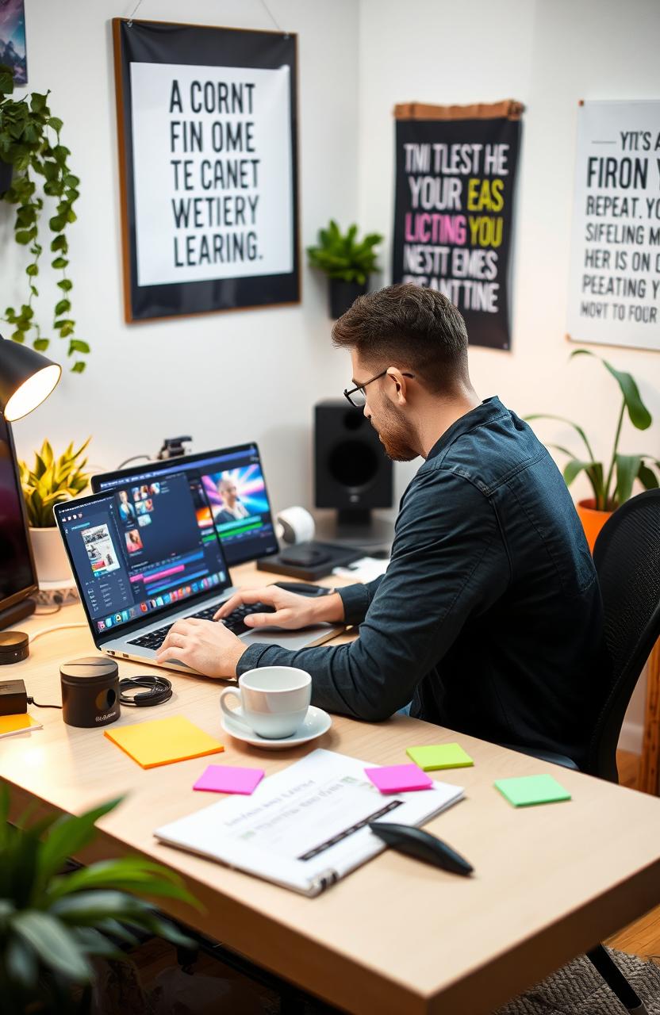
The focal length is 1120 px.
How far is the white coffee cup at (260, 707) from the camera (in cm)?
172.8
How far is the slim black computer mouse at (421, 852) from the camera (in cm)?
142.5
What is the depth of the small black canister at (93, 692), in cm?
183.9
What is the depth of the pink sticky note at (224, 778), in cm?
162.2
